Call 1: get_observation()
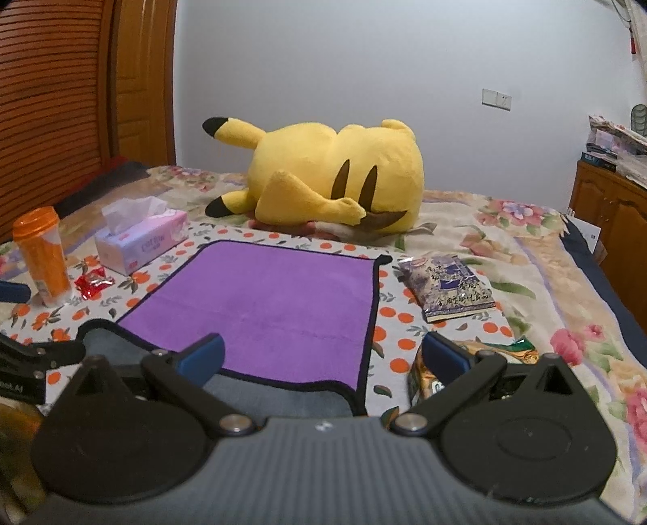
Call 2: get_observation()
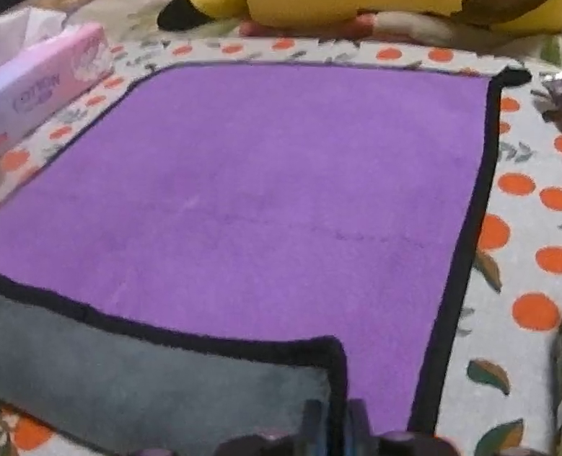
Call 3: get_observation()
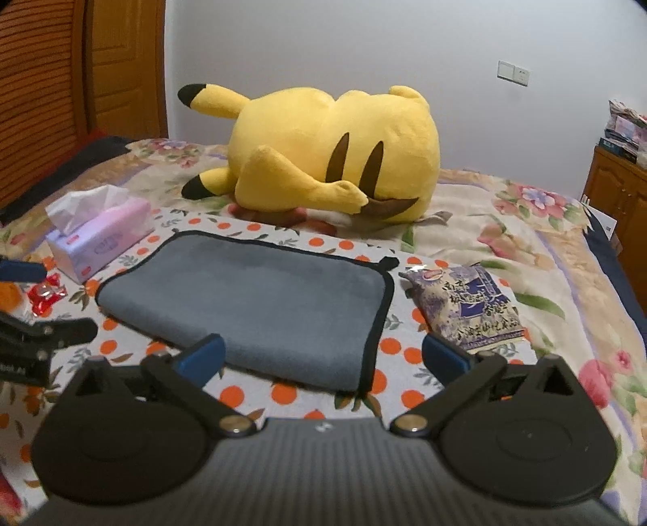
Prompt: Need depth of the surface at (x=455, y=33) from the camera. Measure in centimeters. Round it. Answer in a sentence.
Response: Its depth is about 100cm.

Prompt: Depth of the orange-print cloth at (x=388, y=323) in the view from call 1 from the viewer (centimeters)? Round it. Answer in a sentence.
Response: That's 35cm.

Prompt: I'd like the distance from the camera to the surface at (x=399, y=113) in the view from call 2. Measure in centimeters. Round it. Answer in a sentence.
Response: The camera is 33cm from the surface at (x=399, y=113) in the view from call 2.

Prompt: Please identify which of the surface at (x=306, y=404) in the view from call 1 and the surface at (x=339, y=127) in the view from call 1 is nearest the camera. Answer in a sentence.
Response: The nearer one is the surface at (x=306, y=404) in the view from call 1.

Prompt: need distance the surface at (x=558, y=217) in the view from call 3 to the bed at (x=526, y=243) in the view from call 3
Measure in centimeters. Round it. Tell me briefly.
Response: roughly 23cm

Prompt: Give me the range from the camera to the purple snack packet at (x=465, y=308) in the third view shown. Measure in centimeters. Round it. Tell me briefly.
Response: About 28cm.

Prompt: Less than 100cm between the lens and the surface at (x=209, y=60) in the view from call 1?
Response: Nope

